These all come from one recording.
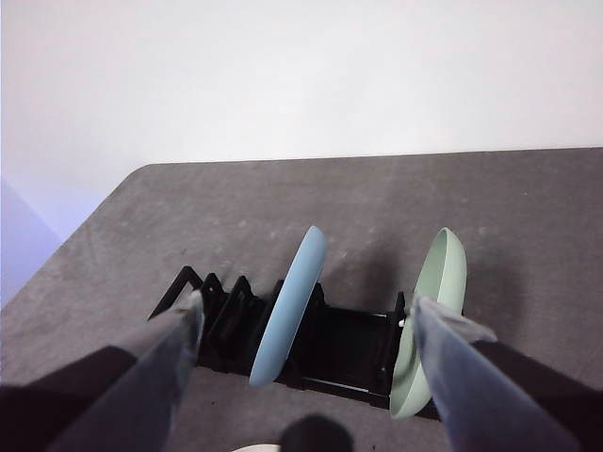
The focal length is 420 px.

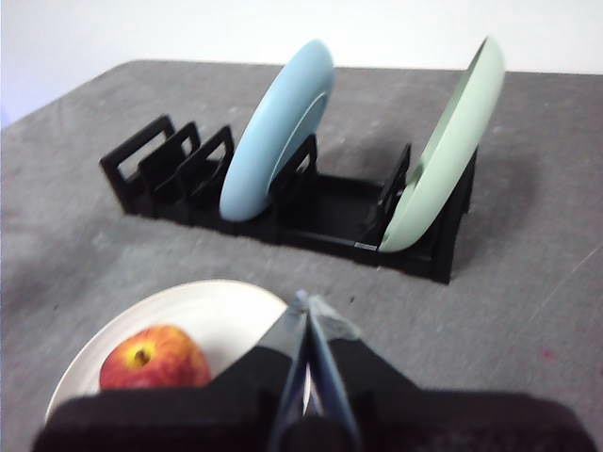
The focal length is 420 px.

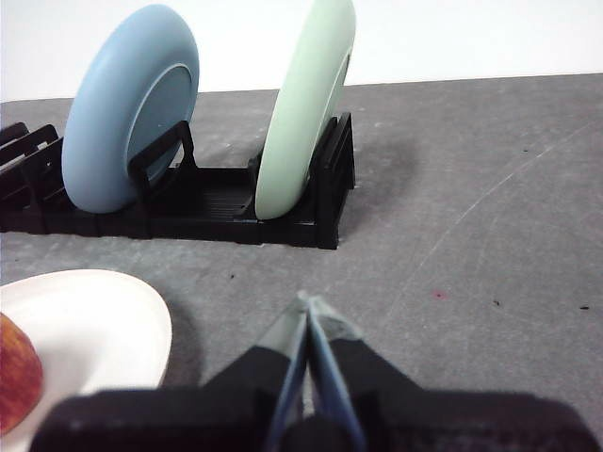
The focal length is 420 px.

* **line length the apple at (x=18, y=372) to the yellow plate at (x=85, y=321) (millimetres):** 74
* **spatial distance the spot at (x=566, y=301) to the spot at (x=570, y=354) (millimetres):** 45
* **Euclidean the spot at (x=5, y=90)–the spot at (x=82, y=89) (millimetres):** 836
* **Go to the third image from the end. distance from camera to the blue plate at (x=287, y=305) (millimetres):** 412
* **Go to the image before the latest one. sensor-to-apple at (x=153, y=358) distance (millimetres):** 287
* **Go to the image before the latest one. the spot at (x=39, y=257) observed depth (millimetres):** 498
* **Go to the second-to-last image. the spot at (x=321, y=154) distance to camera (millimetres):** 590
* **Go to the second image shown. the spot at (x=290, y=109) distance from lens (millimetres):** 352
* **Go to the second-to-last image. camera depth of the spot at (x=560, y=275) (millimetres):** 379
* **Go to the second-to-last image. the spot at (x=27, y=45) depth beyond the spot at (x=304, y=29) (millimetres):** 333
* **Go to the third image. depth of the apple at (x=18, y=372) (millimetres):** 231
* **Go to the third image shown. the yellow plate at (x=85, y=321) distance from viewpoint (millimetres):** 304
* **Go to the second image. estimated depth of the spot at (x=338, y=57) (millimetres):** 821
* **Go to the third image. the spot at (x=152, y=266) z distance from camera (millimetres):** 365
